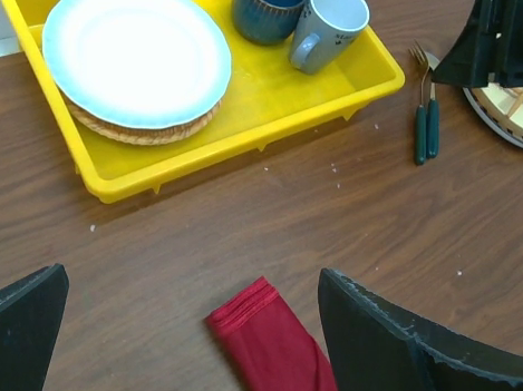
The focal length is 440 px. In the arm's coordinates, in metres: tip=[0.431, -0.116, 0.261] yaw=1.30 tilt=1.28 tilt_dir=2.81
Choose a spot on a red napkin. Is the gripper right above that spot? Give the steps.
Red napkin: at (286, 370)
Where the gripper would land: (138, 355)
Gap right in the picture: about 0.126 m
Gap up in the picture: about -0.012 m
Picture right, in the arm's axes = (cos(yaw), sin(yaw)) = (cos(1.30), sin(1.30)) = (0.267, 0.964)
Picture up, in the arm's axes = (-sin(yaw), cos(yaw)) = (-0.964, 0.267)
Move = gap right * picture right + gap up * picture up = 0.126 * (0.267, 0.964) + (-0.012) * (-0.964, 0.267) = (0.045, 0.118) m
New position = tip + move = (0.431, -0.116) + (0.045, 0.118) = (0.476, 0.002) m
Distance to move = sqrt(0.045^2 + 0.118^2) = 0.126 m
Lined up (within 0.02 m)? 0.126 >= 0.02, so no
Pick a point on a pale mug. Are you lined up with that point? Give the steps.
Pale mug: at (335, 13)
Where the gripper would land: (138, 355)
Gap right in the picture: about 0.185 m
Gap up in the picture: about 0.354 m
Picture right, in the arm's axes = (cos(yaw), sin(yaw)) = (cos(1.30), sin(1.30)) = (0.267, 0.964)
Picture up, in the arm's axes = (-sin(yaw), cos(yaw)) = (-0.964, 0.267)
Move = gap right * picture right + gap up * picture up = 0.185 * (0.267, 0.964) + 0.354 * (-0.964, 0.267) = (-0.292, 0.273) m
New position = tip + move = (0.431, -0.116) + (-0.292, 0.273) = (0.139, 0.157) m
Distance to move = sqrt((-0.292)^2 + 0.273^2) = 0.400 m
Lined up (within 0.02 m)? 0.400 >= 0.02, so no
